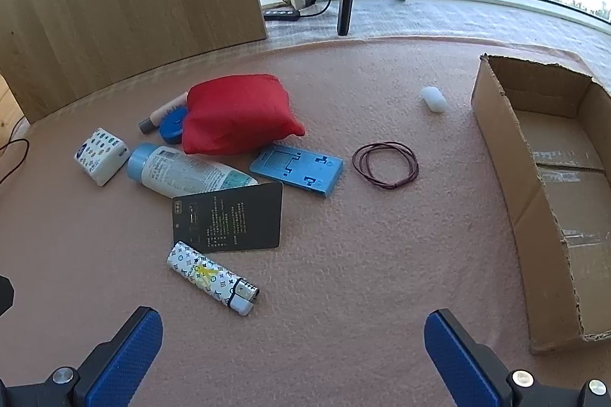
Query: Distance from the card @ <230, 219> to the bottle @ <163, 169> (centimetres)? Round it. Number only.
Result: 8
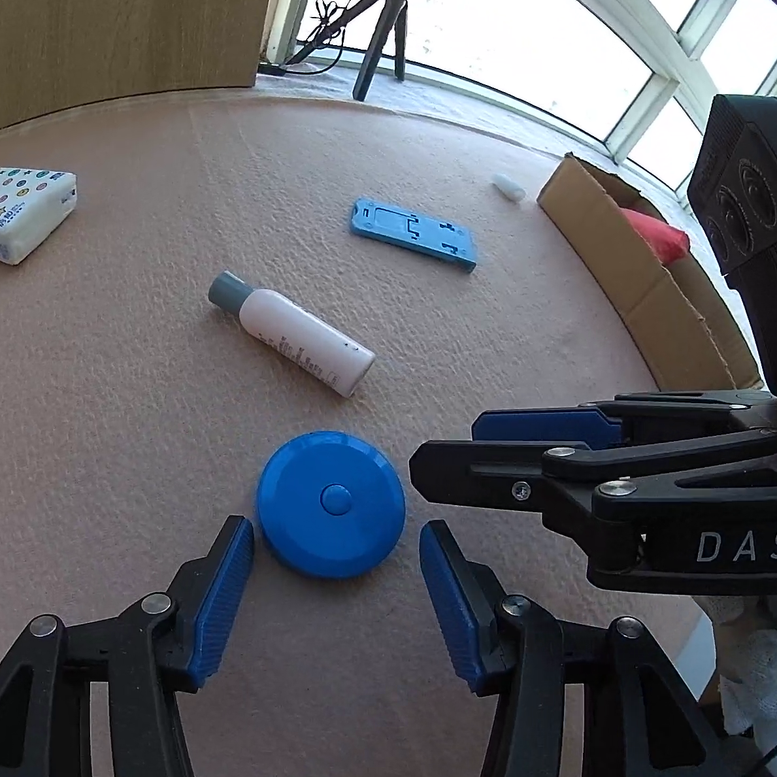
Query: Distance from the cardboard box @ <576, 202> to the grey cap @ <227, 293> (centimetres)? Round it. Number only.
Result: 31
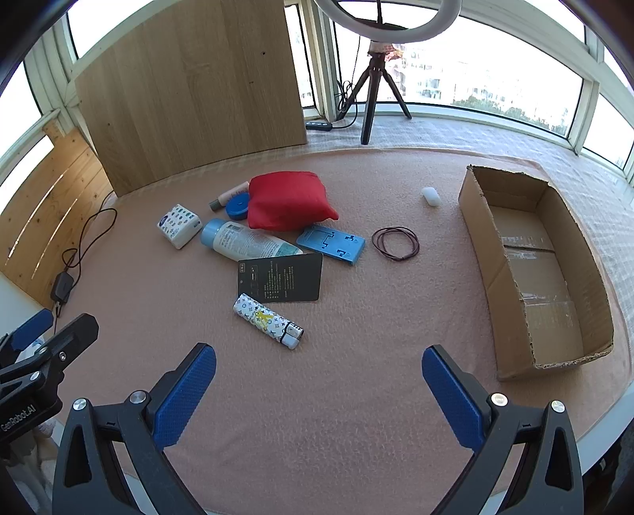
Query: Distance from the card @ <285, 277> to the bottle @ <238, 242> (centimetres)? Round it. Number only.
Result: 7
